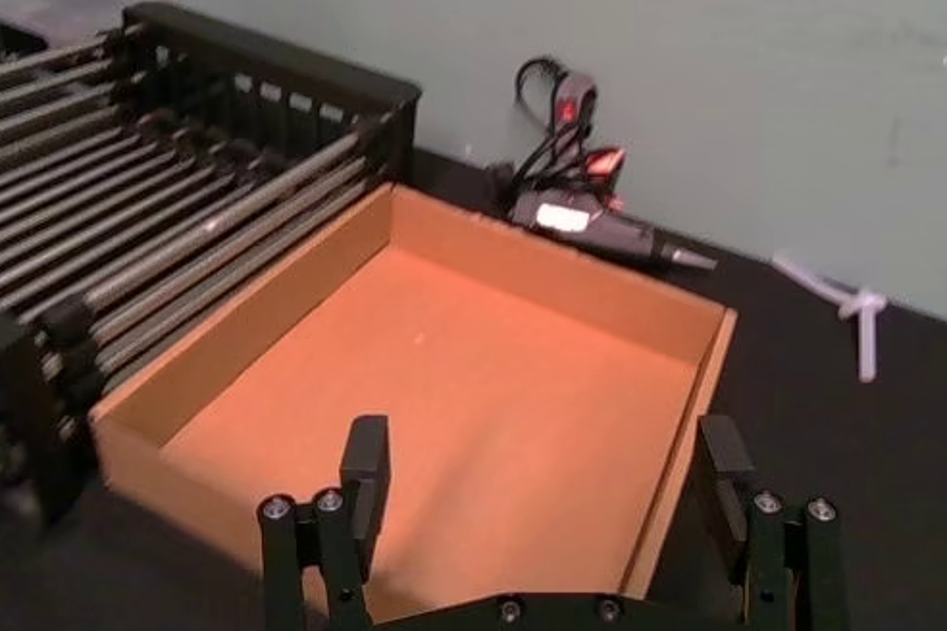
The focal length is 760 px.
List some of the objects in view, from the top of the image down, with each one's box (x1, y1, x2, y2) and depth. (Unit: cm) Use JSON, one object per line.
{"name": "electric screwdriver", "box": [487, 56, 716, 269], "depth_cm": 45.3}
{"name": "metal roller conveyor", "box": [81, 133, 360, 314], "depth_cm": 27.9}
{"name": "metal roller conveyor", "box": [90, 158, 366, 344], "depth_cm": 32.0}
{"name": "metal roller conveyor", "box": [96, 183, 368, 379], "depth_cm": 28.6}
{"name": "orange cardboard box", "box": [92, 187, 735, 619], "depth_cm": 35.4}
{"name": "white plastic strip", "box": [772, 254, 887, 383], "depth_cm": 42.2}

